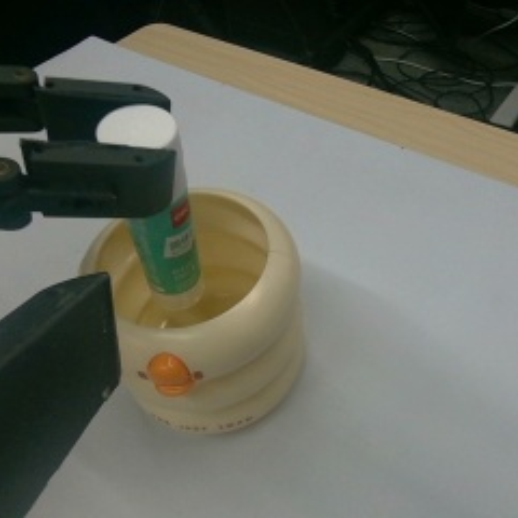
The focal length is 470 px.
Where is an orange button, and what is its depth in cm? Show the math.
Location: (167, 372)
Endpoints: (153, 383), (184, 367)
Size in the image = √((184 − 153)² + (383 − 367)²) = 35 px
Actual size ≈ 1.4 cm
Depth = focal length × actual size / size in the image = 470 × 1.4 / 35 = 18.8 cm
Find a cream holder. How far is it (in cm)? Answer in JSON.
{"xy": [212, 357], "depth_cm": 18.7}
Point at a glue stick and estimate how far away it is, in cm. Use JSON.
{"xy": [139, 126], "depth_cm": 15.2}
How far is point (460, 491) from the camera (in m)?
0.236
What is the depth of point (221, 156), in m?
0.403
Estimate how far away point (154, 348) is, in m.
0.181
